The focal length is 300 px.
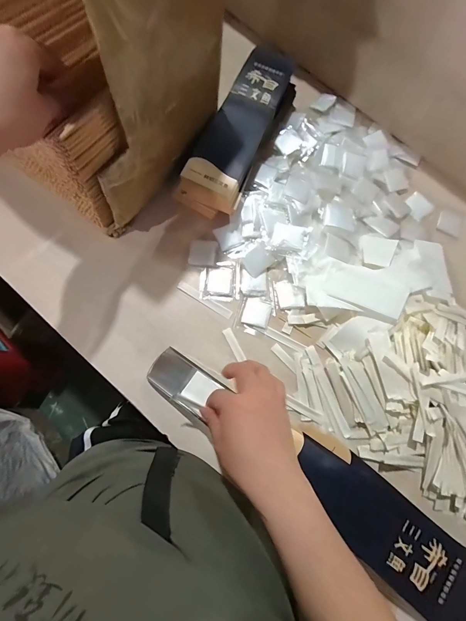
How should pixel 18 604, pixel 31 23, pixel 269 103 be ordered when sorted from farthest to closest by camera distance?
pixel 269 103 → pixel 31 23 → pixel 18 604

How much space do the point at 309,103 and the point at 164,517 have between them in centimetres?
65.4

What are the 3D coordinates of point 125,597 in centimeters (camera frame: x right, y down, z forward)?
(-6.7, 17.9, 18.7)

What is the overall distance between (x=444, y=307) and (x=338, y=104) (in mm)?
395

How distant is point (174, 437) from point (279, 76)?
1.814ft

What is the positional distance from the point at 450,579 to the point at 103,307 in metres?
0.518

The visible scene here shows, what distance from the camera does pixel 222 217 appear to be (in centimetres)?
46.2

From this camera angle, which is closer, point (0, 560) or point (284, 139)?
point (0, 560)

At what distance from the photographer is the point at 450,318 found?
41.7cm

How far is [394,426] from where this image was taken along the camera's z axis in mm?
391

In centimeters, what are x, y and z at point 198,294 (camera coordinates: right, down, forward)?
(-5.1, -2.4, 44.7)

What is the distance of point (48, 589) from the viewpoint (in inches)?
6.69

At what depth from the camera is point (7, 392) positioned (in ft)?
2.746

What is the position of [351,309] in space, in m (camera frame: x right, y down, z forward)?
(0.165, -0.002, 0.419)

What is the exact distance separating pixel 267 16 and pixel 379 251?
50.2 cm

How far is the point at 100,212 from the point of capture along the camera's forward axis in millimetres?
390

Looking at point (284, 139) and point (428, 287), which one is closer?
point (428, 287)

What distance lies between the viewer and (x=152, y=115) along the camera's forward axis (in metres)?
0.339

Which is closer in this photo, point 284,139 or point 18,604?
point 18,604

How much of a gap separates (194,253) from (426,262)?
0.337 metres

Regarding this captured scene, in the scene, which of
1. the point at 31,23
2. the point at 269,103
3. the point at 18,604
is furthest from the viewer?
the point at 269,103

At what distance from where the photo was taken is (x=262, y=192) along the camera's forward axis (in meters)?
0.463

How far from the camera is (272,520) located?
0.839ft
